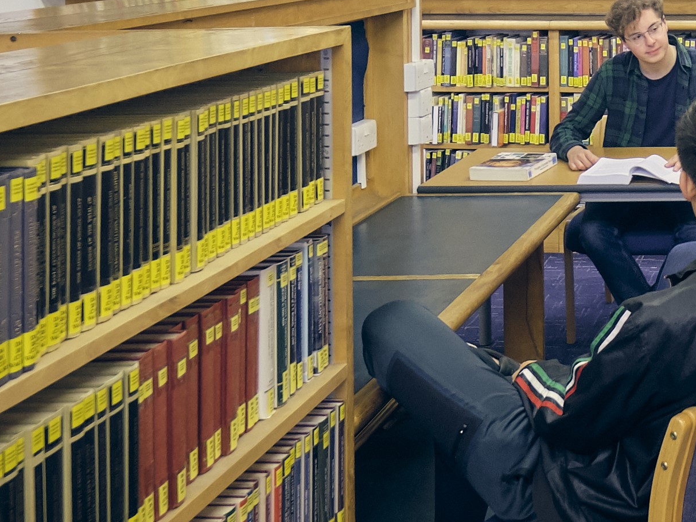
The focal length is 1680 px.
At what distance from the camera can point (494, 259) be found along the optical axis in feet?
10.7

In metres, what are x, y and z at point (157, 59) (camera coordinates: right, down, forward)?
(-0.18, -0.20, 1.84)

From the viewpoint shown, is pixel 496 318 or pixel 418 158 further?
pixel 496 318

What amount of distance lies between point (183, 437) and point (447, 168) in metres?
2.98

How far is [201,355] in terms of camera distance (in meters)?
1.91

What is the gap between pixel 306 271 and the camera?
2183 mm

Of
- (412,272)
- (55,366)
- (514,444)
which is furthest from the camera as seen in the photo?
(412,272)

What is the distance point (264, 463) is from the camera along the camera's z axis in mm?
2139

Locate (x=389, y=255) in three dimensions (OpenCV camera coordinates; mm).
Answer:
(86, -11, 3383)

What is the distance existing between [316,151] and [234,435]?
1.47 feet

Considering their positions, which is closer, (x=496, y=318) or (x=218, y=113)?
(x=218, y=113)

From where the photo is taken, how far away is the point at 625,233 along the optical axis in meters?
4.61

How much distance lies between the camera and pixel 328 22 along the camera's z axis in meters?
3.36

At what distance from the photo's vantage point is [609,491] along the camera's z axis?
7.25 ft

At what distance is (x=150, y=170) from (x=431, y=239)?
182 cm

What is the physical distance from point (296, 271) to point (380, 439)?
159 cm

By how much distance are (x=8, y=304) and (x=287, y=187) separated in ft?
2.27

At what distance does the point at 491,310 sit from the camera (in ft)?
15.9

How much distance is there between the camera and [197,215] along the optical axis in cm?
188

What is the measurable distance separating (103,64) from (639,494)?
0.87 metres

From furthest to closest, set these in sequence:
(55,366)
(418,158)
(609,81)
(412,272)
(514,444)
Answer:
(609,81) > (418,158) > (412,272) > (514,444) > (55,366)

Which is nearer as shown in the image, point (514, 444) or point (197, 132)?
point (197, 132)

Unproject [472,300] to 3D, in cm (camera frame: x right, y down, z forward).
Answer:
(20, 7, 284)
